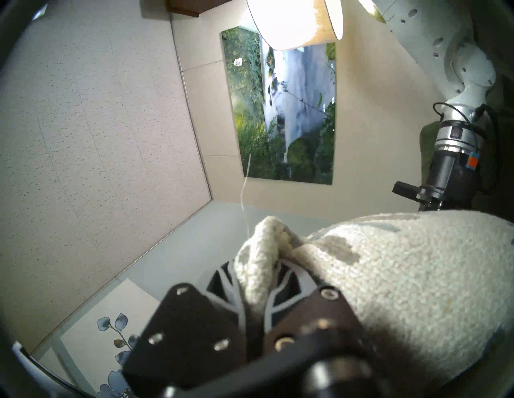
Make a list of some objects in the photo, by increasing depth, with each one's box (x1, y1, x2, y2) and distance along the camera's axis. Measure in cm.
1. white lampshade: [247, 0, 343, 51], 63.2 cm
2. waterfall picture: [221, 27, 336, 185], 136.4 cm

